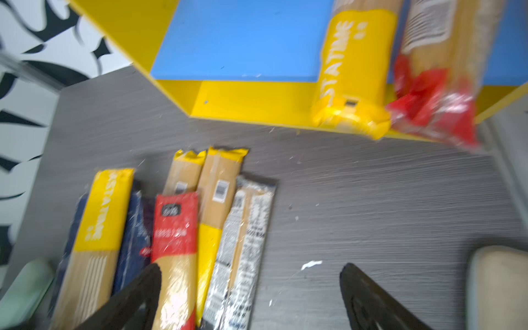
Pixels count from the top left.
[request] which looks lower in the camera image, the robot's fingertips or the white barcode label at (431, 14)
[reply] the robot's fingertips
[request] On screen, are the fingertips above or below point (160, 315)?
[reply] above
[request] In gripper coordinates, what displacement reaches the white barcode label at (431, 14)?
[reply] right 170 mm, up 129 mm and forward 151 mm
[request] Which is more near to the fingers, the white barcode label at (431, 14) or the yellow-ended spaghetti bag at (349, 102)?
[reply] the yellow-ended spaghetti bag
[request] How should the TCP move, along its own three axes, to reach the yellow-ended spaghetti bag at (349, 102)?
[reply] right 95 mm, up 60 mm and forward 122 mm
